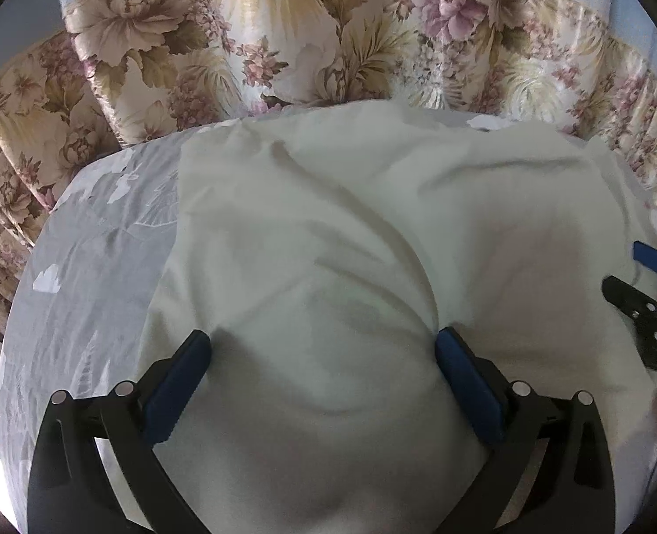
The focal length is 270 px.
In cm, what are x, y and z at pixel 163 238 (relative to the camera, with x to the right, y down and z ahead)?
(-13.0, -2.2, 18.5)

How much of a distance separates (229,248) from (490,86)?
1.569ft

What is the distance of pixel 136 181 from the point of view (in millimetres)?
232

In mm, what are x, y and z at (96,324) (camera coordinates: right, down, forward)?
(-176, 46, 147)

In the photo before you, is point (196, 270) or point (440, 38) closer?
point (196, 270)

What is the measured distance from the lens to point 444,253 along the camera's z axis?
0.404 feet

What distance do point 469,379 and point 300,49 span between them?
31.6cm

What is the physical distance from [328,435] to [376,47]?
1.453 ft

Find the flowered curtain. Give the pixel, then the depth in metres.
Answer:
(276, 41), 0.207 metres

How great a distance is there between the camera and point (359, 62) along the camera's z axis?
316mm

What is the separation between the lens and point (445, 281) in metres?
0.120

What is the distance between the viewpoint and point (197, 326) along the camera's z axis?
11.6cm

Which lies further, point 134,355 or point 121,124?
point 121,124

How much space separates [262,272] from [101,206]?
9.77 inches

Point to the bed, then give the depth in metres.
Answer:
(96, 257), 0.181 metres

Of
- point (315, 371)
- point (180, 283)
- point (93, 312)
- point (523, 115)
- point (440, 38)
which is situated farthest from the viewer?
point (523, 115)

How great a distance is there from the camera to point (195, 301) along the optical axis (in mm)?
121

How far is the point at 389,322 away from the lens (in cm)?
10.9

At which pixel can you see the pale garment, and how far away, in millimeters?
(364,221), 128 millimeters

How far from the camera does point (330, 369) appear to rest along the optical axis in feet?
0.333
